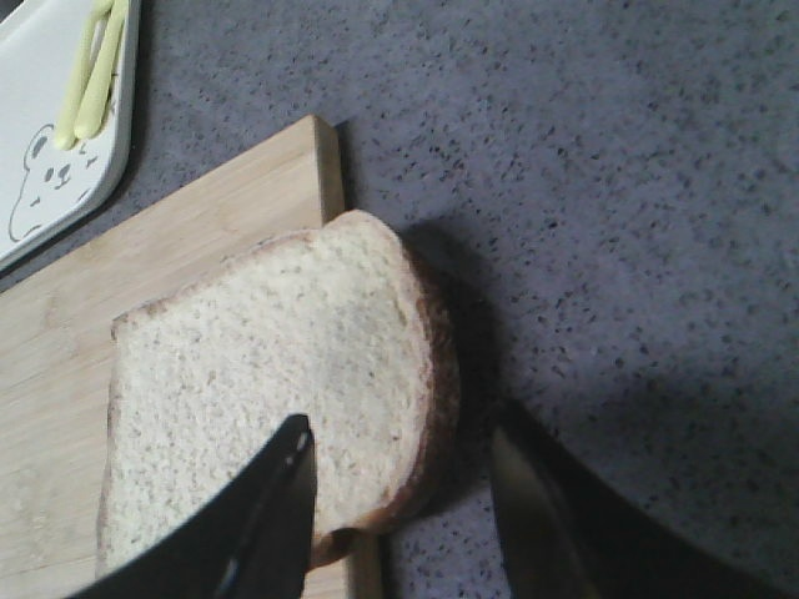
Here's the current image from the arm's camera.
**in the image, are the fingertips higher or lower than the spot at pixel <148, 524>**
higher

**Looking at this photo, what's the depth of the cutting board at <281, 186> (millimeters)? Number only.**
250

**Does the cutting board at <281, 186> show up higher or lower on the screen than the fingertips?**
higher

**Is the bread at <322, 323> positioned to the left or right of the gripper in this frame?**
left

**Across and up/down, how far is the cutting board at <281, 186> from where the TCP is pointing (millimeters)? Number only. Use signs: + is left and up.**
+50, +21

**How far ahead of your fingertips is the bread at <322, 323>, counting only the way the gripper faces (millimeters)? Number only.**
76

